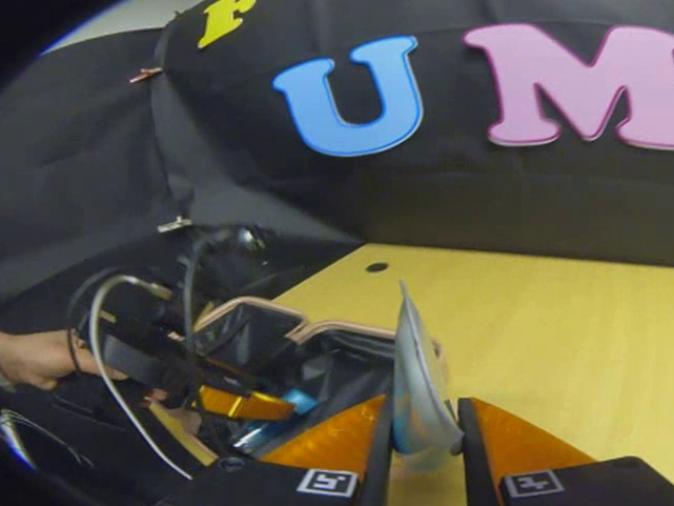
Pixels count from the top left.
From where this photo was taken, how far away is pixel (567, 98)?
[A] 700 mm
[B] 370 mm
B
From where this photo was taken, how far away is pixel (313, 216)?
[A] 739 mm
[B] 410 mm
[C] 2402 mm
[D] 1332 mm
A
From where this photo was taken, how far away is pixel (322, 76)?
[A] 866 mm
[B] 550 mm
B
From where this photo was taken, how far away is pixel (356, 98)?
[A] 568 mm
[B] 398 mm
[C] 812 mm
A
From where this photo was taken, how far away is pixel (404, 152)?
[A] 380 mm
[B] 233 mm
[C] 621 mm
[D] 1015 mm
C
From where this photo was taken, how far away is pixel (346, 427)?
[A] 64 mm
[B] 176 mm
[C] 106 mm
C
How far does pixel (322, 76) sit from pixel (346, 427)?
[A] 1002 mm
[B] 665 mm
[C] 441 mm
B
